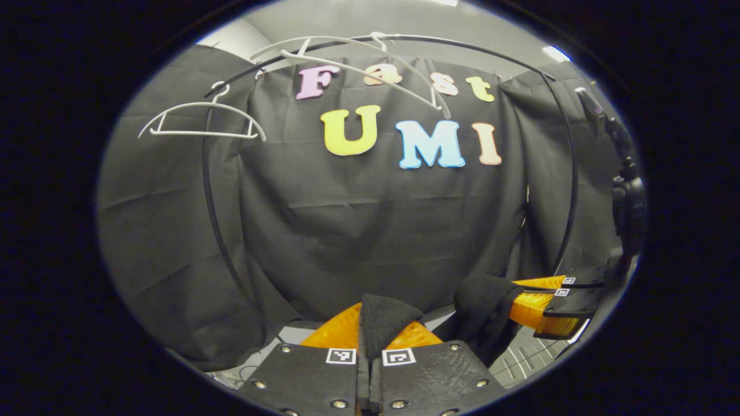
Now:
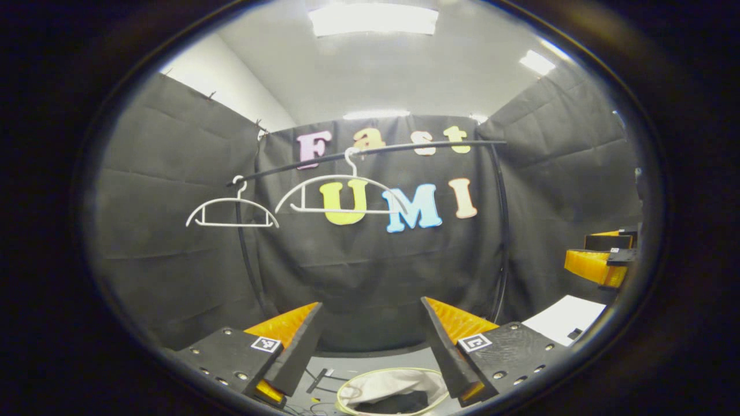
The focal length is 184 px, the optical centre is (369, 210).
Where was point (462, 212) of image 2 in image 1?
[486, 158]
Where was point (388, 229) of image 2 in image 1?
[401, 164]
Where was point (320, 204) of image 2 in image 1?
[320, 134]
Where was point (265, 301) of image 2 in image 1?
[245, 255]
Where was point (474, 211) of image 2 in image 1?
[498, 160]
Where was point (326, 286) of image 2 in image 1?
[321, 233]
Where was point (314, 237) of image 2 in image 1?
[309, 170]
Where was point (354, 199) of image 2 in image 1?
[362, 127]
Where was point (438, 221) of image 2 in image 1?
[460, 161]
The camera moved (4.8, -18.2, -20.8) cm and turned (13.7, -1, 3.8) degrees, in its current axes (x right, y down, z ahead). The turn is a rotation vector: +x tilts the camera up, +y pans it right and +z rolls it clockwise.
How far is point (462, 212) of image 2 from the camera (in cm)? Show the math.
Match in image 1: (486, 158)
Lens distortion: too large to triangulate
Depth by eye ≈ 106.8 cm
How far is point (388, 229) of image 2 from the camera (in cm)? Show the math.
Match in image 1: (401, 164)
Lens distortion: too large to triangulate
Depth by eye ≈ 112.2 cm
